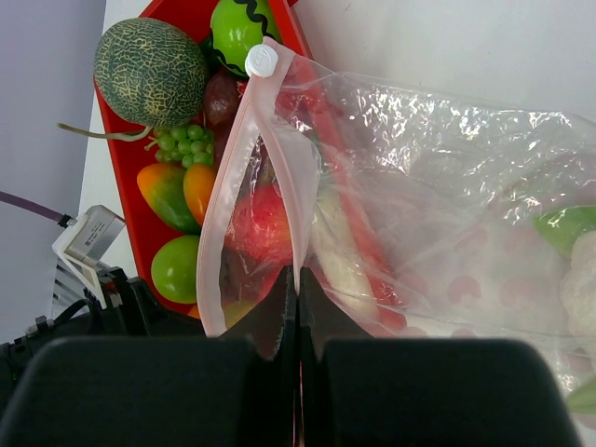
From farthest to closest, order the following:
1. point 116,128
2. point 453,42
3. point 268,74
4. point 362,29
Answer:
point 116,128 > point 362,29 > point 453,42 > point 268,74

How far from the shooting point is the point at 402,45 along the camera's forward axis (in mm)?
342

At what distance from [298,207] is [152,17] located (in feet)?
1.29

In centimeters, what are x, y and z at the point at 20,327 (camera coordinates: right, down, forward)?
(-52.9, 18.8, 67.7)

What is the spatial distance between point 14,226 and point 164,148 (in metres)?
0.39

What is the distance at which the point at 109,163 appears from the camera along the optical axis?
60.5 centimetres

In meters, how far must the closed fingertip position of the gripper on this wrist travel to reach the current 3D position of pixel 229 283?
0.05

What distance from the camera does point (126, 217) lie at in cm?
44.5

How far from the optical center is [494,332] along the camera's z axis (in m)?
0.30

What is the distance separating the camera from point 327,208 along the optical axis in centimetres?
33.8

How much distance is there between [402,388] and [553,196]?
0.32m

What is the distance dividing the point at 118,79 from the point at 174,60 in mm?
59

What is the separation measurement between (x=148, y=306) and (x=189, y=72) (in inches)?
9.74

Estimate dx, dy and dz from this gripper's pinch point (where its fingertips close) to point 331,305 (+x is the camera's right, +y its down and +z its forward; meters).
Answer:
(0.010, 0.002, -0.048)

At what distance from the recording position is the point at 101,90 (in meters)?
0.38

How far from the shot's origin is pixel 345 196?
1.120ft

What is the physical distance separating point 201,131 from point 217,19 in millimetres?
130

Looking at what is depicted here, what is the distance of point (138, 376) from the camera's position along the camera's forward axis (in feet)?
0.10

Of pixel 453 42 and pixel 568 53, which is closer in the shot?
pixel 568 53

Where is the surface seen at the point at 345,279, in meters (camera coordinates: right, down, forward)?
(0.039, 0.046, 0.325)

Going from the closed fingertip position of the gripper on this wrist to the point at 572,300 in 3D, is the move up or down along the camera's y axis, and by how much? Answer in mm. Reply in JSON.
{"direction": "down", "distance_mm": 34}

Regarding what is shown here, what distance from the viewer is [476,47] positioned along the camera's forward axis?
30.9 cm

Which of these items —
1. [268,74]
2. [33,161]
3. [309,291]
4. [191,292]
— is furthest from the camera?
[33,161]

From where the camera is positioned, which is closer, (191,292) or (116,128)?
(191,292)

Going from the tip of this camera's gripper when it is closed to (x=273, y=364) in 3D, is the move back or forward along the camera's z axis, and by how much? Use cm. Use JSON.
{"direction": "back", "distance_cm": 10.7}

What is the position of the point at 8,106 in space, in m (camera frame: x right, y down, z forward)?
(-0.465, -0.192, 0.573)

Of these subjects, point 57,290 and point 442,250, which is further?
point 57,290
